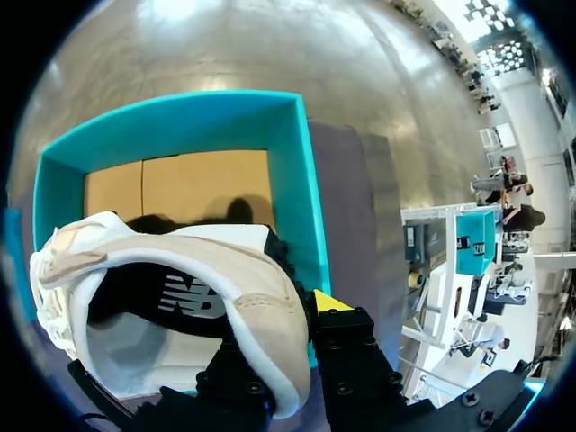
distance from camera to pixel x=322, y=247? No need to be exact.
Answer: From the viewpoint of this photo, pixel x=322, y=247 is 17 centimeters away.
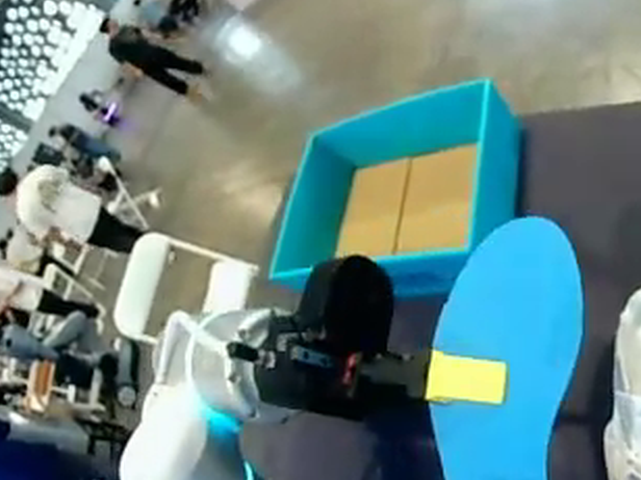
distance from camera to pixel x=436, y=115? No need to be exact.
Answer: From the viewpoint of this photo, pixel x=436, y=115 is 71 centimeters away.
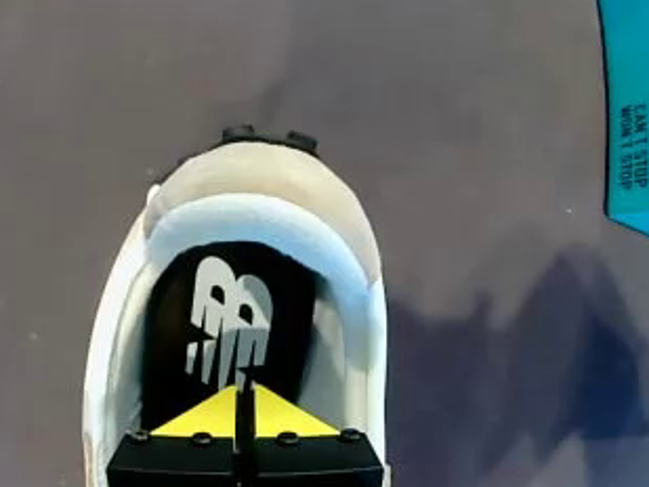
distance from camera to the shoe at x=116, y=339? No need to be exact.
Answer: From the viewpoint of this photo, the shoe at x=116, y=339 is 11 centimeters away.
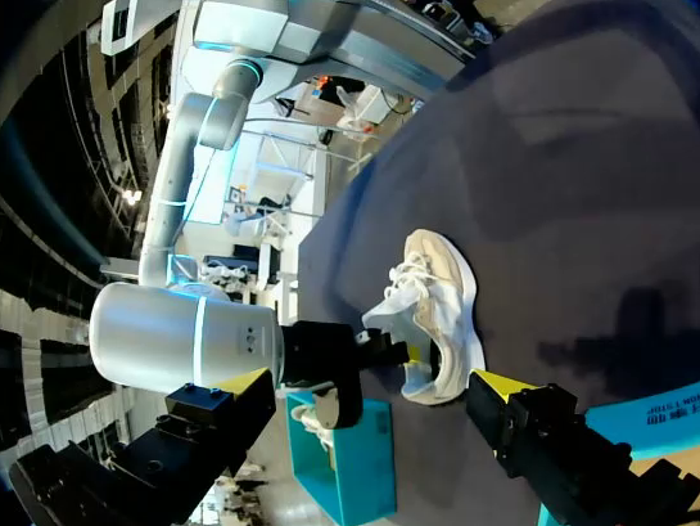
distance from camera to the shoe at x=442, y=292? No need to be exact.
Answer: From the viewpoint of this photo, the shoe at x=442, y=292 is 37 centimeters away.
